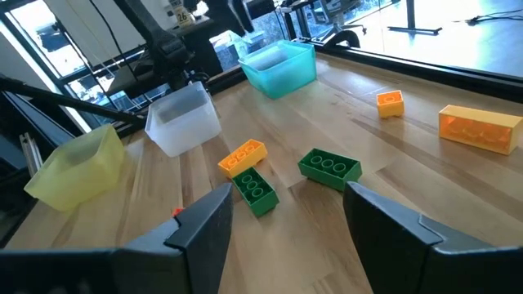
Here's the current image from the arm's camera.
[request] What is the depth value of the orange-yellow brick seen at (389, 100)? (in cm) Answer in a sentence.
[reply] The z-distance from the camera to the orange-yellow brick seen at (389, 100) is 35.3 centimetres.
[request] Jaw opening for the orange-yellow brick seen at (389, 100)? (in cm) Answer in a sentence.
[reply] A grasp on the orange-yellow brick seen at (389, 100) requires a jaw opening of about 3.1 centimetres.
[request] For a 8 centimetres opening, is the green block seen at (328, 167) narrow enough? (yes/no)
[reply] yes
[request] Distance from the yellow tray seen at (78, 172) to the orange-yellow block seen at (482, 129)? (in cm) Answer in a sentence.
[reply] Between the orange-yellow block seen at (482, 129) and the yellow tray seen at (78, 172), the distance is 56.1 centimetres.
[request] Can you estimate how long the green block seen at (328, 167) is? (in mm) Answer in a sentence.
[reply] Taking its longest dimension, the green block seen at (328, 167) measures about 67 millimetres.
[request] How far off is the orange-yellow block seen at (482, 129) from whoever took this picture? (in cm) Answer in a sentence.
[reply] Seen from the camera, the orange-yellow block seen at (482, 129) lies at a depth of 25.4 centimetres.
